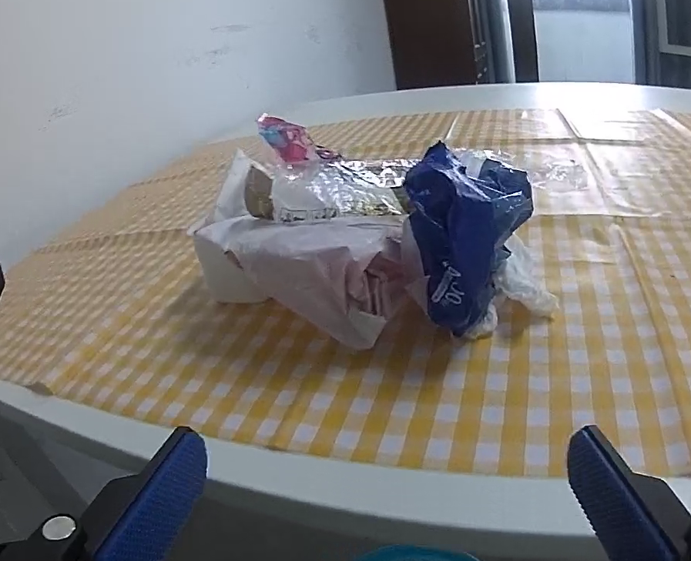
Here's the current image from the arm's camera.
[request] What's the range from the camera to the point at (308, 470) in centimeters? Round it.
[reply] 20 centimeters
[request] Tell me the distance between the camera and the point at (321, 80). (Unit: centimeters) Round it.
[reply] 167 centimeters
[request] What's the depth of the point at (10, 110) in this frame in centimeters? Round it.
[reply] 63 centimeters
